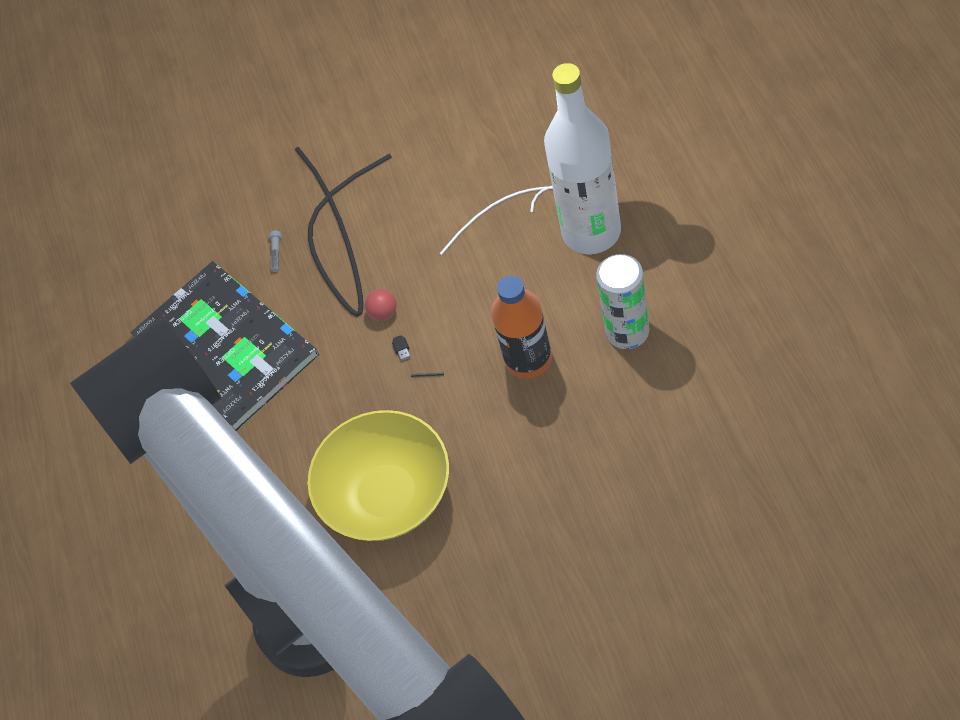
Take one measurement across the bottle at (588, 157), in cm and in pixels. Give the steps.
True span ≈ 7.5 cm
Edge pixels: (548, 163), (611, 154)
Span in pixels = √((611 - 548)² + (163 - 154)²) = 64 px
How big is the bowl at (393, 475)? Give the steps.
True span ≈ 16.4 cm
Edge pixels: (308, 475), (448, 475)
Span in pixels = 448 - 308 = 140 px
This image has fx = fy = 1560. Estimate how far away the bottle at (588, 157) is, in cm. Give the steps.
Depth = focal length × true span / span in pixels = 1560 × 7.5 / 64 = 182.8 cm
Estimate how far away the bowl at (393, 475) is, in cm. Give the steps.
Depth = focal length × true span / span in pixels = 1560 × 16.4 / 140 = 182.7 cm
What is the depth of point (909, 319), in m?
1.849
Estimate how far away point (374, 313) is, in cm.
193.7
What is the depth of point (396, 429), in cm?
185.0
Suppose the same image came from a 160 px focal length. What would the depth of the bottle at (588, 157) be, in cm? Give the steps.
Depth = focal length × true span / span in pixels = 160 × 7.5 / 64 = 18.8 cm
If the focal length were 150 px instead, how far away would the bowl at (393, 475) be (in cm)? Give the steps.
Depth = focal length × true span / span in pixels = 150 × 16.4 / 140 = 17.6 cm
